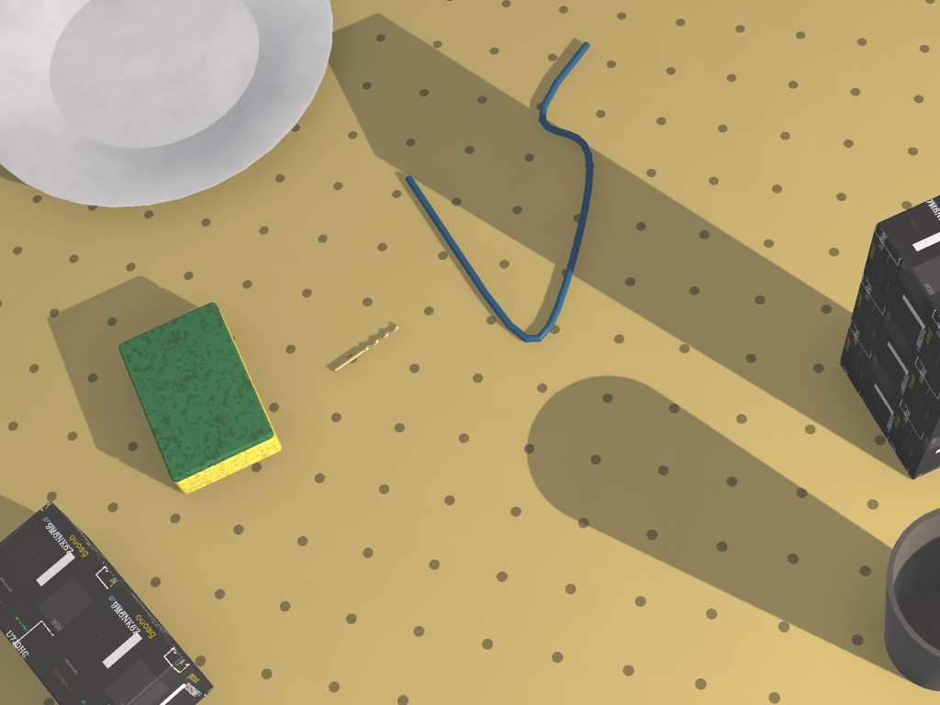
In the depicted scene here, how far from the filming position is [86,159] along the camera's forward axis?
107.1 centimetres

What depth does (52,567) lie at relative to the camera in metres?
0.88

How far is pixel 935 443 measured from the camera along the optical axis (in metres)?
0.87

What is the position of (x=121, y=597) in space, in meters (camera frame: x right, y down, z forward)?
(-0.196, 0.138, 0.863)

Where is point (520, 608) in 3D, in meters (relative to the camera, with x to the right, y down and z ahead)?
(0.030, 0.152, 0.910)

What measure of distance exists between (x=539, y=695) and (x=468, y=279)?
10.94 inches

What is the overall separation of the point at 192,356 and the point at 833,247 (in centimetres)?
41.7

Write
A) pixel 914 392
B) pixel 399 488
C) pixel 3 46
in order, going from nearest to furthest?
pixel 914 392 < pixel 399 488 < pixel 3 46

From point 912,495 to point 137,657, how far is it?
0.46m

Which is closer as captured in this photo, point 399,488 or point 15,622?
point 15,622

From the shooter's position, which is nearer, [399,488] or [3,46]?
[399,488]

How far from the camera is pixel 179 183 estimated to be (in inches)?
41.21

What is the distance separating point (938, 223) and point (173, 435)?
0.47 metres

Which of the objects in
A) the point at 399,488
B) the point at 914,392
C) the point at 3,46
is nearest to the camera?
the point at 914,392

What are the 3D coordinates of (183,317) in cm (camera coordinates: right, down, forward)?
(-18.4, -2.3, 98.6)

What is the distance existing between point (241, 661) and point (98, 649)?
0.10 meters

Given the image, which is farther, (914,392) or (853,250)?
(853,250)

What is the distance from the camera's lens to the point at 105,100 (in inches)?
43.23

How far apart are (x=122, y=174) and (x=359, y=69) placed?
0.18 meters

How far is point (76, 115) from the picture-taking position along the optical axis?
109.5 cm

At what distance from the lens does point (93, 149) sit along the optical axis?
1.08 m

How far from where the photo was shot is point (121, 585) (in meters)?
0.87

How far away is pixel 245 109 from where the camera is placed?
1.08 m
